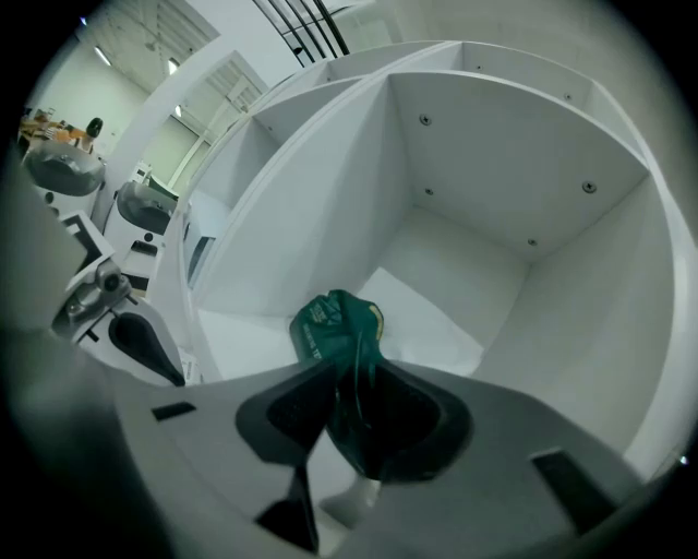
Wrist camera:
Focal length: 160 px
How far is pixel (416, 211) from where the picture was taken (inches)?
12.1 inches
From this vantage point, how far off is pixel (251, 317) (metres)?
0.152 metres
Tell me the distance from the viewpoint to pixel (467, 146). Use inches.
5.3 inches
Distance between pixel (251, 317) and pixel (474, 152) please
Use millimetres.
303 millimetres
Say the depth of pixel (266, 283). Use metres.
0.151 metres
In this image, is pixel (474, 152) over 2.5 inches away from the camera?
yes
